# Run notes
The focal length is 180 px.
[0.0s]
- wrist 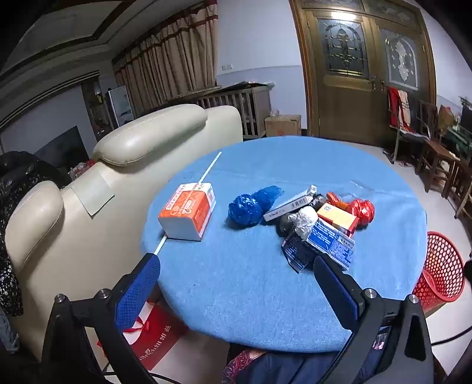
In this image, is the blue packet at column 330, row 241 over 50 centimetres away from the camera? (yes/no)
no

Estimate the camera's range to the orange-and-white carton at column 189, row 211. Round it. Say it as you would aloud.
thirty-six centimetres

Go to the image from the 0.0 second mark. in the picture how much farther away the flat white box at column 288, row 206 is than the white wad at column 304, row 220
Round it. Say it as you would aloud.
seven centimetres

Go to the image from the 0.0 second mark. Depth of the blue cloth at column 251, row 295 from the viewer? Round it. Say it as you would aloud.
twenty-seven centimetres

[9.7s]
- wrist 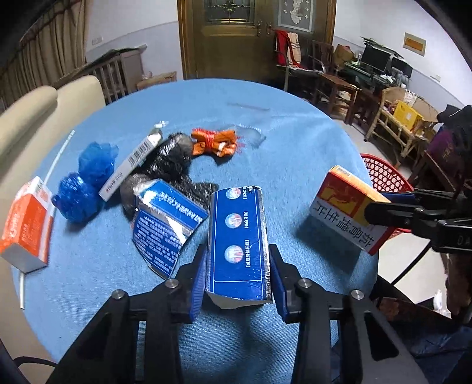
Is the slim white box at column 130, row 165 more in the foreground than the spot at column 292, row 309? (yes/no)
no

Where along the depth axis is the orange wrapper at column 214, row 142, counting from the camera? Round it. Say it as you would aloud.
twenty-five centimetres

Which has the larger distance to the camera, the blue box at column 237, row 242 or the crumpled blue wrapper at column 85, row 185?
the crumpled blue wrapper

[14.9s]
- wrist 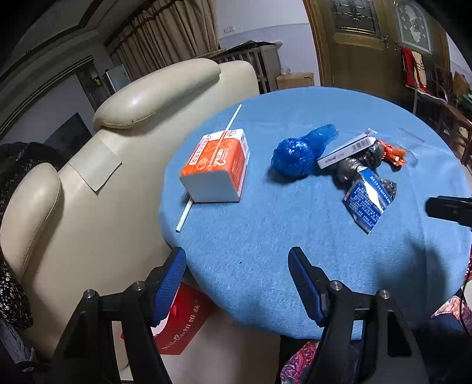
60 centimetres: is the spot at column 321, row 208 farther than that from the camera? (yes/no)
no

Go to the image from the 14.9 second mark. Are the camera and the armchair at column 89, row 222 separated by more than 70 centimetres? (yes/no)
no

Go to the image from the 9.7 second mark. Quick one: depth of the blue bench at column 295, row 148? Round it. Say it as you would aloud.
twenty-eight centimetres

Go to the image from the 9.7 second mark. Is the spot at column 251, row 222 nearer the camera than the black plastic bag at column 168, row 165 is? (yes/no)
yes

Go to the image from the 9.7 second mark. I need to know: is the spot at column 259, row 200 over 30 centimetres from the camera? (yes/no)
no

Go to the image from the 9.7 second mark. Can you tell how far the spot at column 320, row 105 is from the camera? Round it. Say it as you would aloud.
one hundred ninety-three centimetres

